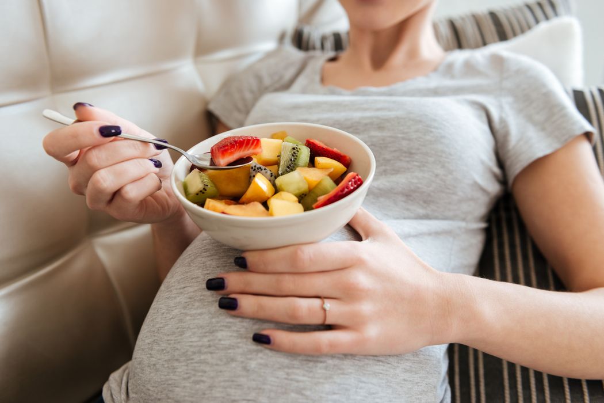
How far off is the sliced strawberry at (234, 149) from whoever took this picture? Use a full sentence. The sliced strawberry at (234, 149) is at a depth of 414 mm.
Which one's further back, the metal spoon at (192, 158) or the white ceramic bowl at (282, 224)? Use a full sentence. Given the metal spoon at (192, 158) and the white ceramic bowl at (282, 224), the farther one from the lens is the metal spoon.
Can you tell how far the surface at (384, 188) is from the camera? Use a full sentence. The distance between the lens and the surface at (384, 188) is 555 mm.
